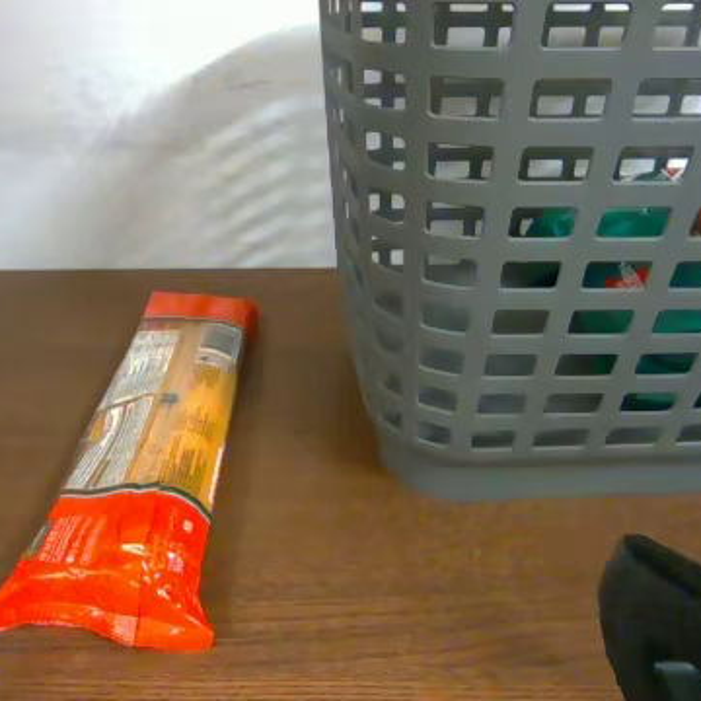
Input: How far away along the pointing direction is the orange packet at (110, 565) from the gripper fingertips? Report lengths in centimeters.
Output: 12.8 cm
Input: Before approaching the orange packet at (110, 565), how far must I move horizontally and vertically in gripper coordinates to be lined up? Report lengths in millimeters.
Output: left 77 mm and down 125 mm
